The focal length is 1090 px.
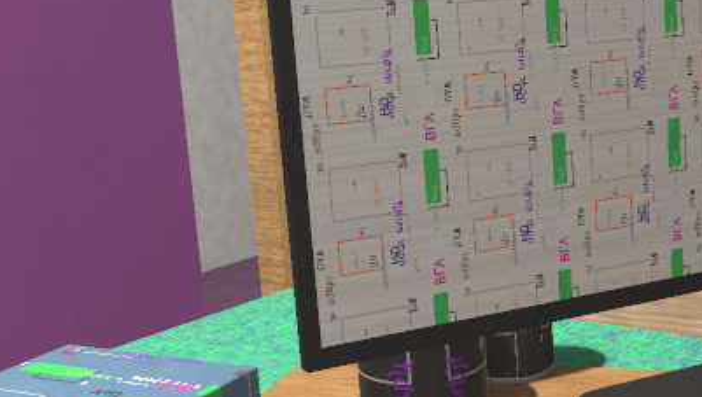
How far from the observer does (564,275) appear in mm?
587

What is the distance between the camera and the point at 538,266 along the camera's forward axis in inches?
22.86

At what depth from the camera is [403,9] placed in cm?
53.4

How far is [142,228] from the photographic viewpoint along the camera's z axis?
46.48 inches

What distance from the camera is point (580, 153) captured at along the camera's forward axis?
581 mm

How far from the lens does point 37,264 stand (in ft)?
3.574
